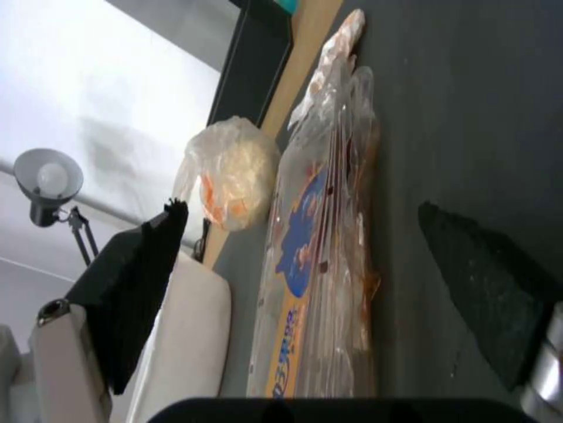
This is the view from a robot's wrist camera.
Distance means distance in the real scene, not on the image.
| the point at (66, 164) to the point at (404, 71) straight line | 802mm. |
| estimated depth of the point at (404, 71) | 188mm. |
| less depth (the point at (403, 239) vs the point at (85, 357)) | The point at (85, 357). |
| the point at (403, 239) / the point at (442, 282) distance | 30mm. |
